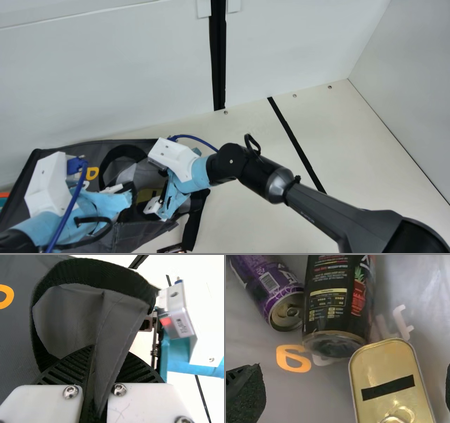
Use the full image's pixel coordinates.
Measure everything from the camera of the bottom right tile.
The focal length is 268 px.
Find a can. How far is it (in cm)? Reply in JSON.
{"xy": [259, 268], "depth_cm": 31.0}
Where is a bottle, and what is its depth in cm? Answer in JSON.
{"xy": [339, 286], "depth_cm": 24.3}
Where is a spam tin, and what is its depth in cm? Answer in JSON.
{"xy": [394, 408], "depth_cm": 20.6}
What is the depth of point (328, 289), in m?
0.24
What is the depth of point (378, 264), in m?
0.32
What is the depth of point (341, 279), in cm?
24.7
